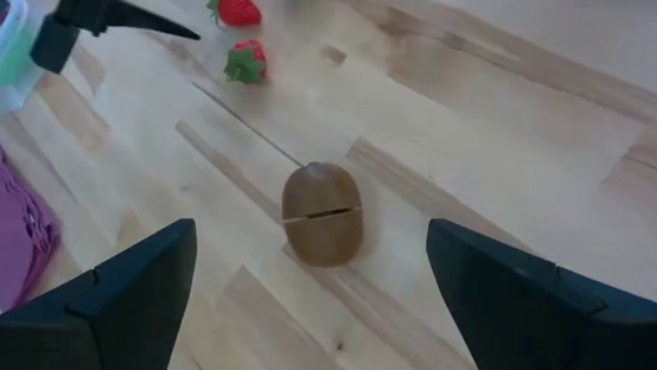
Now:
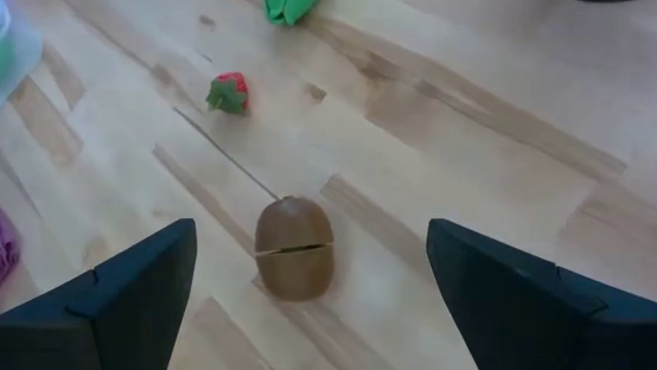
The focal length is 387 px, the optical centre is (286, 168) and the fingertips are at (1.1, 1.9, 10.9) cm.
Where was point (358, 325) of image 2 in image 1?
[391, 287]
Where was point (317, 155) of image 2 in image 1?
[340, 119]
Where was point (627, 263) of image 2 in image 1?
out of view
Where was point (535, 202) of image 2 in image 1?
[575, 151]
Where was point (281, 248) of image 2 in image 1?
[307, 214]
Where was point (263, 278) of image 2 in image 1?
[292, 244]
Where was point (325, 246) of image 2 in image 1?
[352, 210]
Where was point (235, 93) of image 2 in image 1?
[252, 62]
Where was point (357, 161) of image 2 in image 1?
[382, 122]
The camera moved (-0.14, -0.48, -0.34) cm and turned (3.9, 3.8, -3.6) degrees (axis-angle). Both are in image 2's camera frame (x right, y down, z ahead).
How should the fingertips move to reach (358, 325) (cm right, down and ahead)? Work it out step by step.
Same point in image 1: (391, 287)
Lens distortion: small
Corrected for the turn = (391, 287) rotated by (-3.9, -3.8, 3.6) degrees = (358, 320)
Disparity in y = 320 - 325 = -5 px, too small to triangulate
Depth ≈ 24.4 cm
Right of the camera = (x - centre x) · depth / focal length = (358 - 286) · 24.4 / 387 = 4.5 cm
Down from the camera = (y - centre y) · depth / focal length = (325 - 168) · 24.4 / 387 = 9.9 cm
Offset = (right, down, depth) - fingertips = (4.5, 9.9, 24.4) - (1.1, 1.9, 10.9) = (3.4, 8.0, 13.5) cm
Would closing now pinch that exact spot? no
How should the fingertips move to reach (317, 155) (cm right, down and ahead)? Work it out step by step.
Same point in image 1: (340, 119)
Lens distortion: small
Corrected for the turn = (340, 119) rotated by (-3.9, -3.8, 3.6) degrees = (316, 148)
Disparity in y = 148 - 155 = -7 px, too small to triangulate
Depth ≈ 28.4 cm
Right of the camera = (x - centre x) · depth / focal length = (317 - 286) · 28.4 / 387 = 2.3 cm
Down from the camera = (y - centre y) · depth / focal length = (155 - 168) · 28.4 / 387 = -1.0 cm
Offset = (right, down, depth) - fingertips = (2.3, -1.0, 28.4) - (1.1, 1.9, 10.9) = (1.2, -2.9, 17.5) cm
Would closing now pinch that exact spot? no
